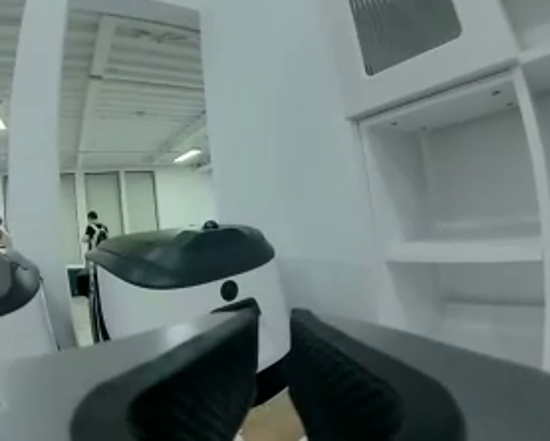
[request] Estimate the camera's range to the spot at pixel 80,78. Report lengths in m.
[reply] 2.517 meters
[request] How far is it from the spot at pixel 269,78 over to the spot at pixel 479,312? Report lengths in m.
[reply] 1.072 meters
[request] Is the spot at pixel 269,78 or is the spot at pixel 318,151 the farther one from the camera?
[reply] the spot at pixel 269,78
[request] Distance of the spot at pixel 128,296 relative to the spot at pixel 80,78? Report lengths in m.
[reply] 2.909 meters
